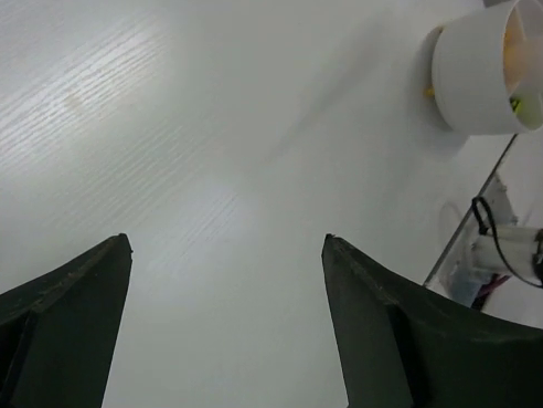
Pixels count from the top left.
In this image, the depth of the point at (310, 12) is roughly 409 millimetres.
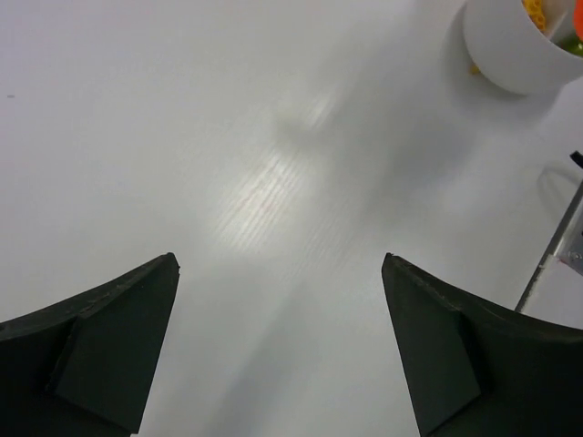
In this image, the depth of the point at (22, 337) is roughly 68 millimetres.
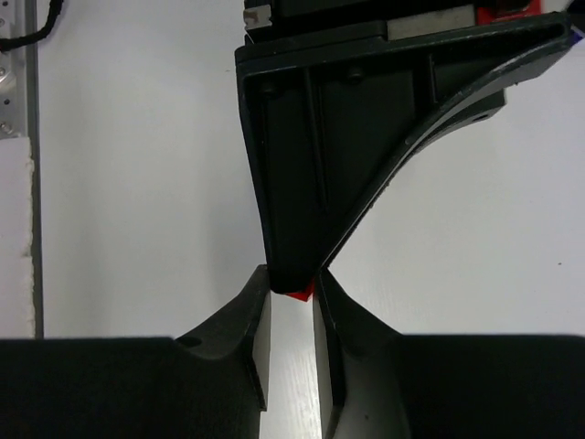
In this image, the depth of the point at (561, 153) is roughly 405 millimetres.
